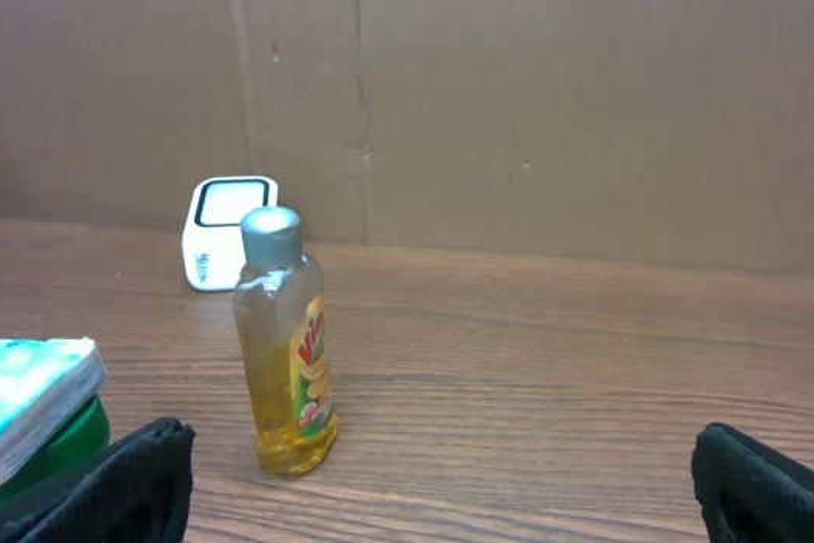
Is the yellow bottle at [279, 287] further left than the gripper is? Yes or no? Yes.
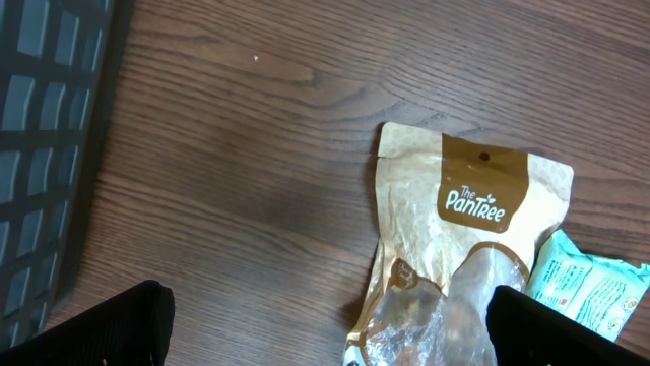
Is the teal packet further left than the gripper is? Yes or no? No.
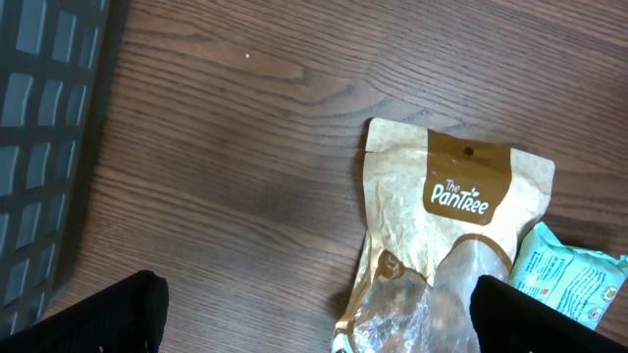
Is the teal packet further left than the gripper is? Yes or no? No.
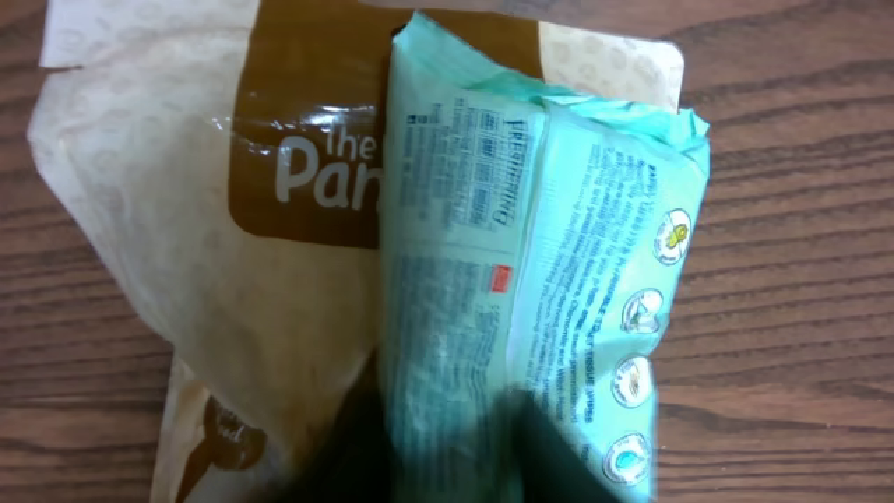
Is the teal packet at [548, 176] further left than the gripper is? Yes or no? No.
